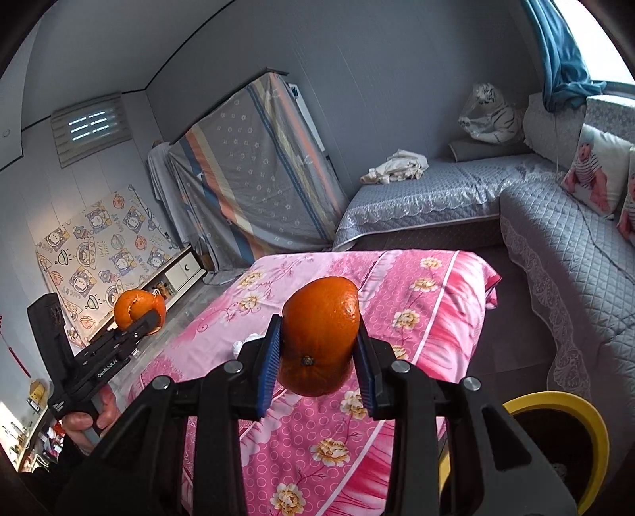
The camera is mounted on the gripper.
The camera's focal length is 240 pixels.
Estimate how far from the lens pixel x=405, y=166 is. I need it in m. Number only.
1.56
Is distance camera to pixel x=522, y=257 smaller than 0.4 m?
No.
Camera distance of pixel x=131, y=176 in m? Number only.
2.25
Now find how far pixel x=440, y=131 is from pixel x=405, y=166. I need it in m. Number only.
0.63
Can you measure pixel x=131, y=176 to pixel x=522, y=257 in m? Number only.
3.64
